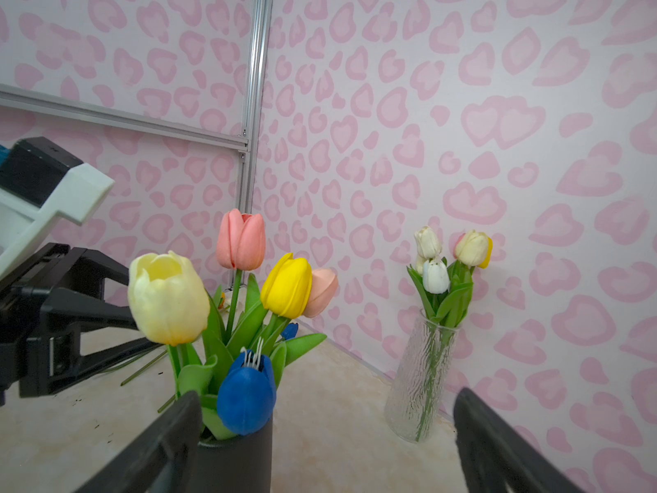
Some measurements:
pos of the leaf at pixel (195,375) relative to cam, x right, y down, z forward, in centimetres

(-7.1, 6.5, 15.1)

